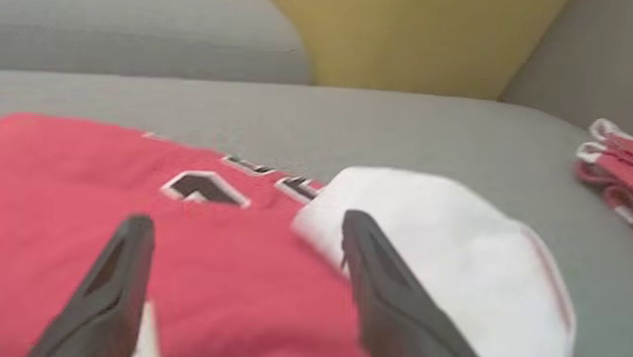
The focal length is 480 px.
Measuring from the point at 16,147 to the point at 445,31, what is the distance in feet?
1.814

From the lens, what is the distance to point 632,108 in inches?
27.58

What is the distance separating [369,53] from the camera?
0.632 meters

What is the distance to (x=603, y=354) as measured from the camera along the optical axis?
27.0 cm

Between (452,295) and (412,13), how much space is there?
1.550 feet

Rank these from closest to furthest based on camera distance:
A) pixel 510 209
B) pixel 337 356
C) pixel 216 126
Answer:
pixel 337 356 < pixel 216 126 < pixel 510 209

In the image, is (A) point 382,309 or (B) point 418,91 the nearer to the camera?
(A) point 382,309

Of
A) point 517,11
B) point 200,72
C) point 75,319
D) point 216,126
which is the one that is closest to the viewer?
point 75,319

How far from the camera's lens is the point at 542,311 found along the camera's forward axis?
19.6 cm

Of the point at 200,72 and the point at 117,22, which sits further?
the point at 200,72

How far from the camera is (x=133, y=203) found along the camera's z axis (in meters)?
0.175

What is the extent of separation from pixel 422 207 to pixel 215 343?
11.1cm

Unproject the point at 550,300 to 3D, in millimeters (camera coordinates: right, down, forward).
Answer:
(91, 48, 201)

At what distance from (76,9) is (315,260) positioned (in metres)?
0.392

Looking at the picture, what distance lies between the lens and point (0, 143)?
18.7cm

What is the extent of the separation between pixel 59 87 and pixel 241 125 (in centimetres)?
11.9

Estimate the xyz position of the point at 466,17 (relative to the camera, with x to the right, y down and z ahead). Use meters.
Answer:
(0.183, -0.200, 0.628)

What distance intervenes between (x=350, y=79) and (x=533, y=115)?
22.4cm

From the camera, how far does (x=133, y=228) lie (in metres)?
0.093

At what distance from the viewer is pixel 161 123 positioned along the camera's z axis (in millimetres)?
283

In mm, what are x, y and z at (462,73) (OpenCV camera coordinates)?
(200, -146, 705)

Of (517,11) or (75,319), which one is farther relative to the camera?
(517,11)

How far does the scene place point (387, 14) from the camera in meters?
0.604
